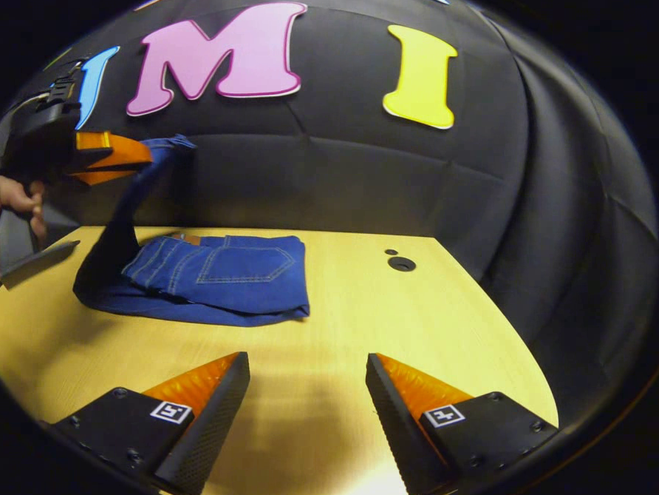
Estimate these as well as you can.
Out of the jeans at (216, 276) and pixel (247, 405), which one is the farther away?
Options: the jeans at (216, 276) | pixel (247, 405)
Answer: the jeans at (216, 276)
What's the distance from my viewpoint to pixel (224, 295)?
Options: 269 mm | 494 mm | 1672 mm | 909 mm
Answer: 269 mm
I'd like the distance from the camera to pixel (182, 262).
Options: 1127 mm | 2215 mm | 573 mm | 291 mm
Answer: 291 mm
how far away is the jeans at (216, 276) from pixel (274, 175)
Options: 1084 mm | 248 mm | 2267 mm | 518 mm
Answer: 248 mm
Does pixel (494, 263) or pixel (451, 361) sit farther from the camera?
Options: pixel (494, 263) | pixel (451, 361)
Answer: pixel (494, 263)
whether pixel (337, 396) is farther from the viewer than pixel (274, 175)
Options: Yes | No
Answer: No
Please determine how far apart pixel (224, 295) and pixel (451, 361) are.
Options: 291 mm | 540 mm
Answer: 291 mm
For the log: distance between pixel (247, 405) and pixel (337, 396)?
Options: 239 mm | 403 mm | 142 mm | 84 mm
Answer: 84 mm
